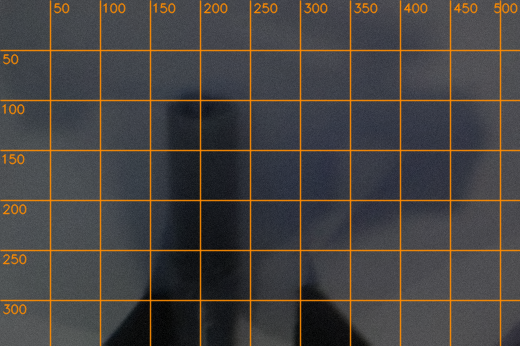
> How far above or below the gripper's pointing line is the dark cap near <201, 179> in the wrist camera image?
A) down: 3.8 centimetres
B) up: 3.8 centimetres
B)
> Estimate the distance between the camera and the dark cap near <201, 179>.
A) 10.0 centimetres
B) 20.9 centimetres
A)
